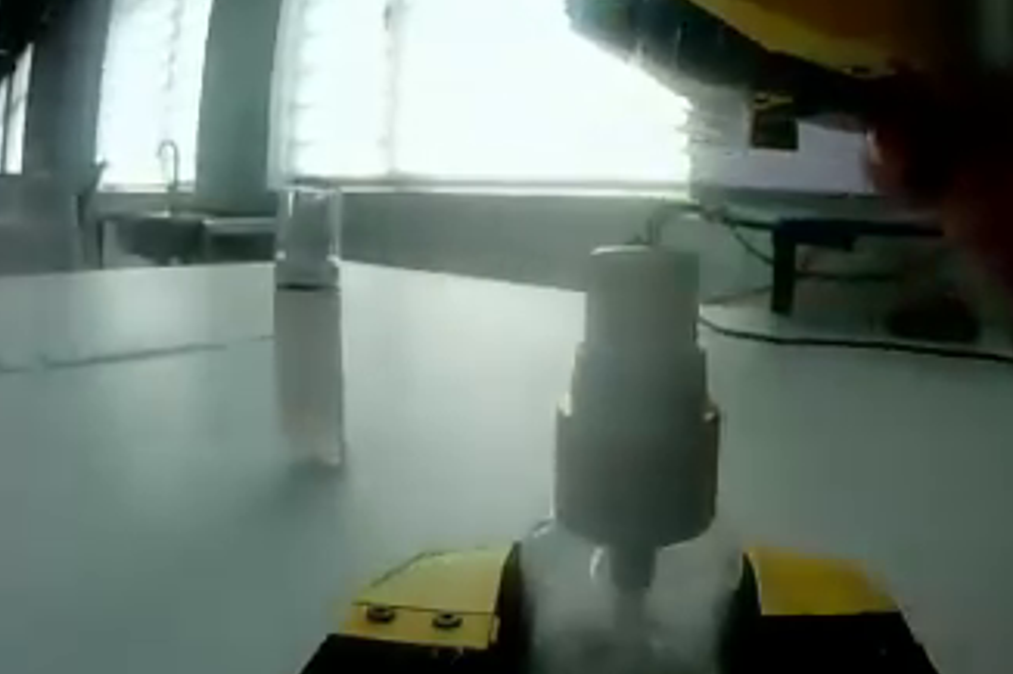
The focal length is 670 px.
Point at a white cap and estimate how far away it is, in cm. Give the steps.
Location: (641, 423)
Edge pixels: (638, 246), (638, 554)
Apparent size = 554 − 246 = 308 px
True size ≈ 4.3 cm
Depth = focal length × true size ÷ apparent size = 670 × 4.3 ÷ 308 = 9.4 cm
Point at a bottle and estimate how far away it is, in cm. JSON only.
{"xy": [309, 215], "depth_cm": 26.1}
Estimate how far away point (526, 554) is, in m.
0.100
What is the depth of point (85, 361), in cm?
37.8
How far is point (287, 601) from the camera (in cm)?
16.7
